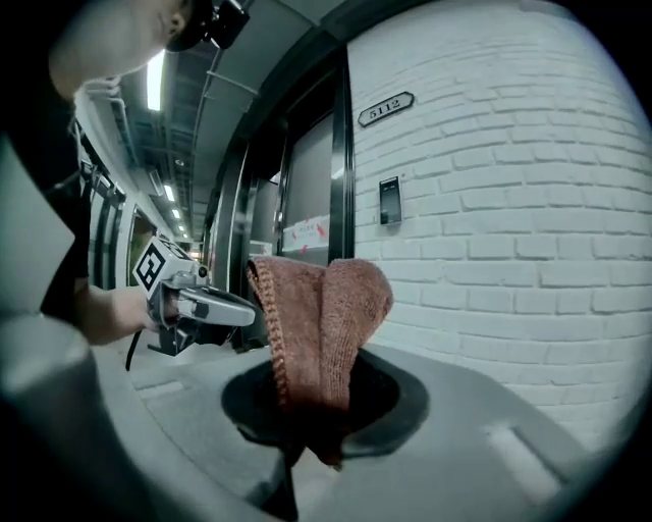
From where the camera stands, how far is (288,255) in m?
1.26

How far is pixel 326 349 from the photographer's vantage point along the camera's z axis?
68 mm

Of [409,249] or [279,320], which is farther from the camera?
[409,249]

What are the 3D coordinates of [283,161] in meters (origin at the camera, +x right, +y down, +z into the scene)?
(-0.424, -0.970, 1.339)

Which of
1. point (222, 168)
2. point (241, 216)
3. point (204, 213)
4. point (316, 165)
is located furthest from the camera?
point (204, 213)

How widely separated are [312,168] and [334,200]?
728 millimetres

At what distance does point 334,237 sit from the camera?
58.4 centimetres

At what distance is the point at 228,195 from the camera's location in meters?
2.12

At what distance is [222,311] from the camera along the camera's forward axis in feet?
0.55

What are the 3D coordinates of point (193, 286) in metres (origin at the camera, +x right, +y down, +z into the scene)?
(-0.192, 0.039, 0.179)

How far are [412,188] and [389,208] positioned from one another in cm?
9.9

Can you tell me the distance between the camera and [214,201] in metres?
3.85

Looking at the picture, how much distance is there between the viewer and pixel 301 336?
0.07 metres

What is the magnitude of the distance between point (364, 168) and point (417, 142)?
219mm

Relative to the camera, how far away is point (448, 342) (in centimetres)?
32.0

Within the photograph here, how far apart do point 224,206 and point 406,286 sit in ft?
8.68

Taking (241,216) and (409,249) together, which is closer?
(409,249)

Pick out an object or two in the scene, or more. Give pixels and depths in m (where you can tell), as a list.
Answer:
- number plate (385, 106)
- folded reddish-brown cloth (317, 326): 0.075 m
